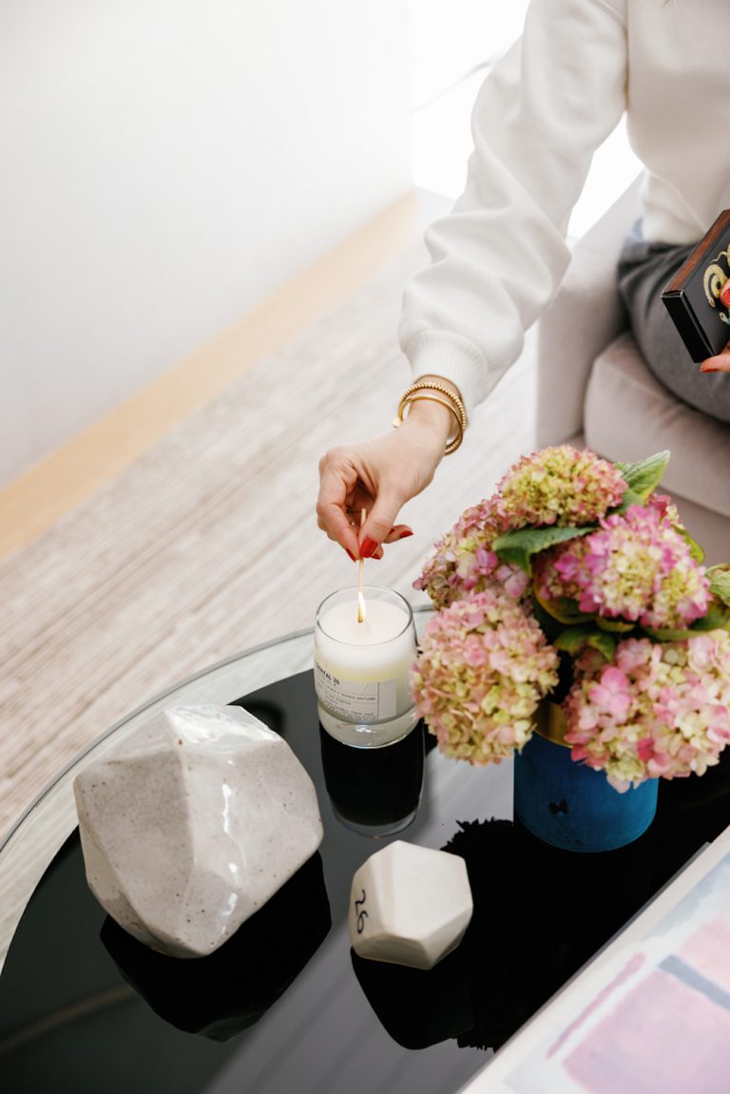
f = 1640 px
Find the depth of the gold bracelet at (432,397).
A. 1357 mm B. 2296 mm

A

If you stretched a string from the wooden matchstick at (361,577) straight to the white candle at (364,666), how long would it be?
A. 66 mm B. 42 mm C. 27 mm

A

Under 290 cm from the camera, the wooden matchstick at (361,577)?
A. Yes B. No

A

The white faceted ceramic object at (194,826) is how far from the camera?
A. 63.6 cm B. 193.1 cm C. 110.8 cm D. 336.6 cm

C

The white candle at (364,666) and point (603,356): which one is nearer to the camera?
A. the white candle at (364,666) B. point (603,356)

A

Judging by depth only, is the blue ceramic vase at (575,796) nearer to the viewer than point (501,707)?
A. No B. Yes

A

